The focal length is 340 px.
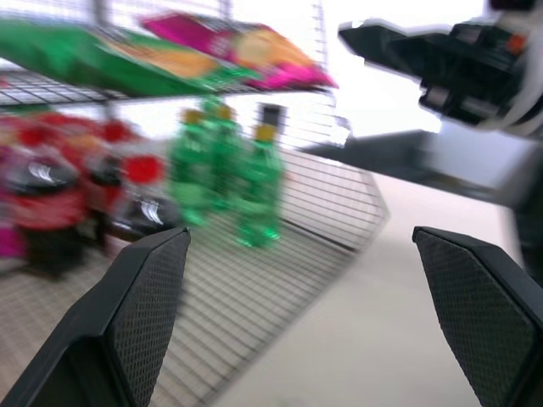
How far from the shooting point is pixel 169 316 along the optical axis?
3.25 inches

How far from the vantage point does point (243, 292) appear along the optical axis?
14.53 inches

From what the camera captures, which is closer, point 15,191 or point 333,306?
point 15,191

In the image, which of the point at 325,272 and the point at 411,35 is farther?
the point at 325,272

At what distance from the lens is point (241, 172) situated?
41.2 cm

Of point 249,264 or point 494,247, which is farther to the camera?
point 249,264

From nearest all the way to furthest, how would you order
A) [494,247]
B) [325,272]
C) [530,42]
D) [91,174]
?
[494,247] < [530,42] < [91,174] < [325,272]

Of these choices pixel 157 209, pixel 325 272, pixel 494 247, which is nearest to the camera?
pixel 494 247

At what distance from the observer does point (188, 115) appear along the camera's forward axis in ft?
1.392

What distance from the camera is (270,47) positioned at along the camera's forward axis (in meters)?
0.339

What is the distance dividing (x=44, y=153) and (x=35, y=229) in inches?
2.82

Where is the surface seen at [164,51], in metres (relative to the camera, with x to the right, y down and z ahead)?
(-0.082, -0.121, 0.256)

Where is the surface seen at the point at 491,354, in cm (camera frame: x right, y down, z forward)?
(4.5, 3.0, 6.7)

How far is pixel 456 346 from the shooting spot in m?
0.081

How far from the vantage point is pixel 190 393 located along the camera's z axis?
255 millimetres

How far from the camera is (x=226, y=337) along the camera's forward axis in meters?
0.309

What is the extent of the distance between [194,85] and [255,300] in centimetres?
22.8

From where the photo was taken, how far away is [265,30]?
0.374m

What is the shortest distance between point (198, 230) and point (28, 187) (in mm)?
217

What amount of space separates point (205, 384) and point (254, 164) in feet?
0.786

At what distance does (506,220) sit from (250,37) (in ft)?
1.929

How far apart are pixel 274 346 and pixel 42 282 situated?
24.9cm

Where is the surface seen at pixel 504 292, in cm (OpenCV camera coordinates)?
(4.6, 1.7, 6.4)
